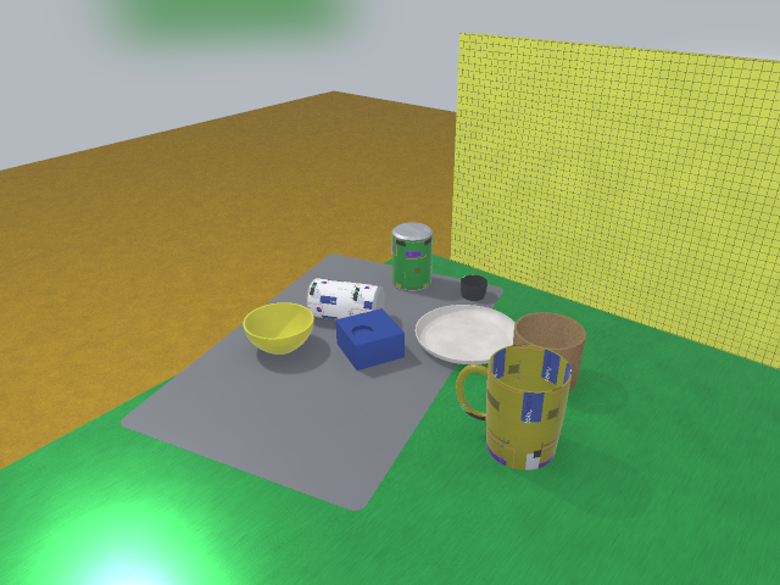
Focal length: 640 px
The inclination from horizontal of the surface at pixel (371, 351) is 90 degrees.
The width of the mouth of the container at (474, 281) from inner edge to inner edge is 4.6 centimetres.
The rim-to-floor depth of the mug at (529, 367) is 12.0 centimetres.
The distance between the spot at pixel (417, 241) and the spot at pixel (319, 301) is 20.7 centimetres.
